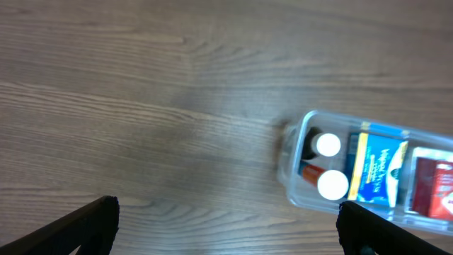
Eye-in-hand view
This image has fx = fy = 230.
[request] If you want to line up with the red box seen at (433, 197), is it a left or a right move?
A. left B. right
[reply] B
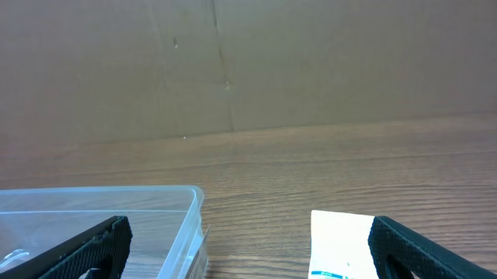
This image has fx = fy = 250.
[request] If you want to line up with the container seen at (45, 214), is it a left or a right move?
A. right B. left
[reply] B
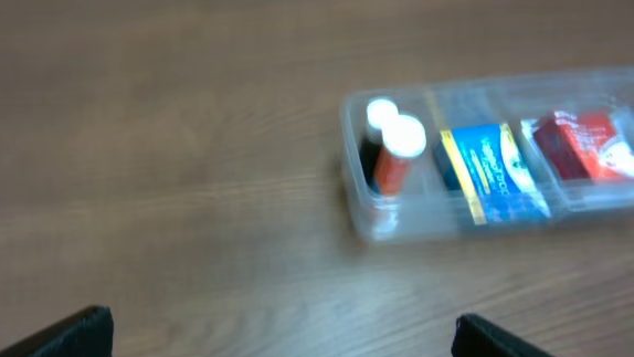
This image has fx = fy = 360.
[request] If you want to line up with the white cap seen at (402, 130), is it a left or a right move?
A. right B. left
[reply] A
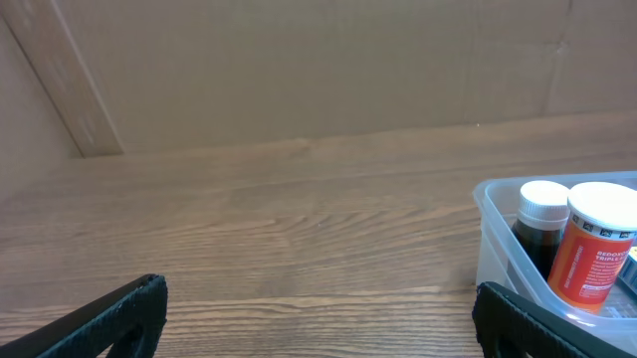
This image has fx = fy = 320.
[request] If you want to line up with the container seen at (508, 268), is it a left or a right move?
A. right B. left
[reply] A
